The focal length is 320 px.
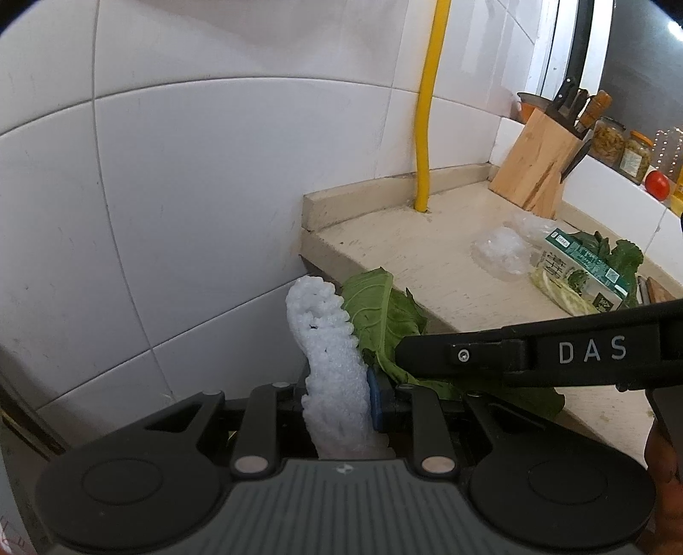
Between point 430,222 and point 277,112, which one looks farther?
point 430,222

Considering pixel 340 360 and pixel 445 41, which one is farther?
pixel 445 41

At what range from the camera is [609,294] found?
0.28 metres

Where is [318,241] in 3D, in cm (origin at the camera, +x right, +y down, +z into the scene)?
(-2.7, -6.0, 35.5)

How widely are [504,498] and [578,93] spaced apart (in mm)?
711

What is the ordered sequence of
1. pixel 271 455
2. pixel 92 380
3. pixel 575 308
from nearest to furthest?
1. pixel 271 455
2. pixel 92 380
3. pixel 575 308

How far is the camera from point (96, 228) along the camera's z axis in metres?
0.19

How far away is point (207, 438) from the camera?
2.83 inches

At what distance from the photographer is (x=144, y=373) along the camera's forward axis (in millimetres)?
292

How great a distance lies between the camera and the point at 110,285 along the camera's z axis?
21.9 centimetres

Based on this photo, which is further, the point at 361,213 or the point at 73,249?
the point at 361,213

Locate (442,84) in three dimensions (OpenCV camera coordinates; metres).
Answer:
(0.152, -0.324, 0.394)

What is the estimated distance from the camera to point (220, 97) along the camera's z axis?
0.674 ft

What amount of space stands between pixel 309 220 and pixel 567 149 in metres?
0.51

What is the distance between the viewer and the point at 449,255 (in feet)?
1.20

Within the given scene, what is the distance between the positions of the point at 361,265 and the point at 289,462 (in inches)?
10.61

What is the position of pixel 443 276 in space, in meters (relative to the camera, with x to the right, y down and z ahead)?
(0.107, -0.020, 0.328)

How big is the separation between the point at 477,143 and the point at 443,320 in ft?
1.70

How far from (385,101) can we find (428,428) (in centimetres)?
38.2

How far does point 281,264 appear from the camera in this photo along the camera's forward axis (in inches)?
14.78

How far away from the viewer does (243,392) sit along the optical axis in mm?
455

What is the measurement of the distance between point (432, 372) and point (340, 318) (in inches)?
1.79

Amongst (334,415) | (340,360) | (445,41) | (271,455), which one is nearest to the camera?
(271,455)
